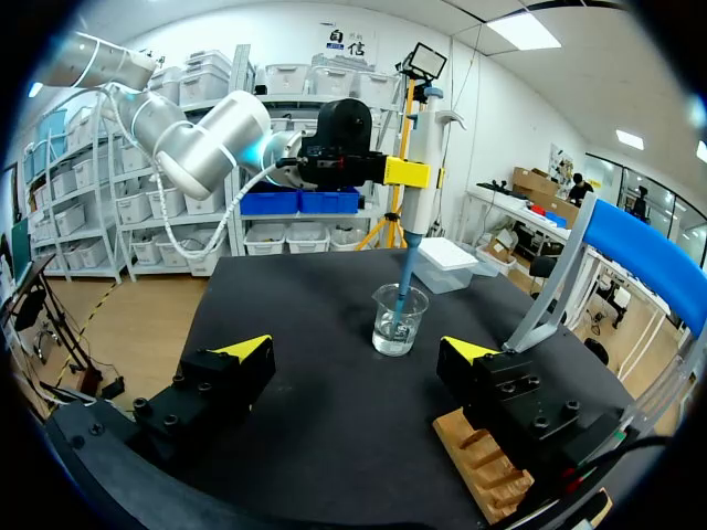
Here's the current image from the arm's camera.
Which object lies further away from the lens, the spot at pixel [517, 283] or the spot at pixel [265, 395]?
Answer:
the spot at pixel [517, 283]
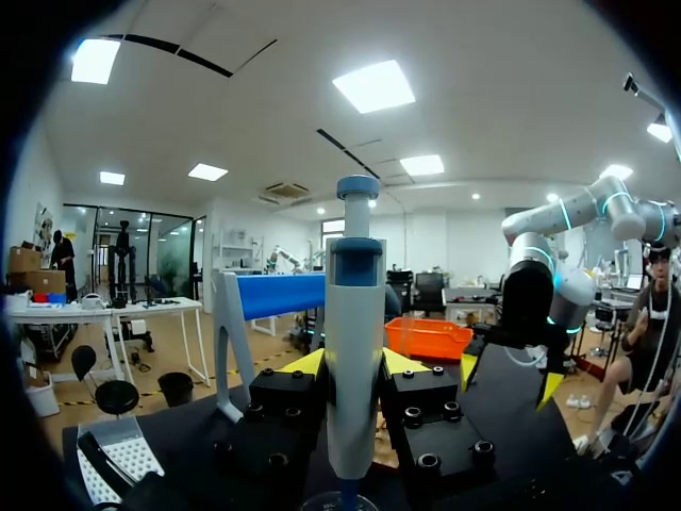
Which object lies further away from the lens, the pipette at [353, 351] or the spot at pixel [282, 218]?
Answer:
the spot at pixel [282, 218]
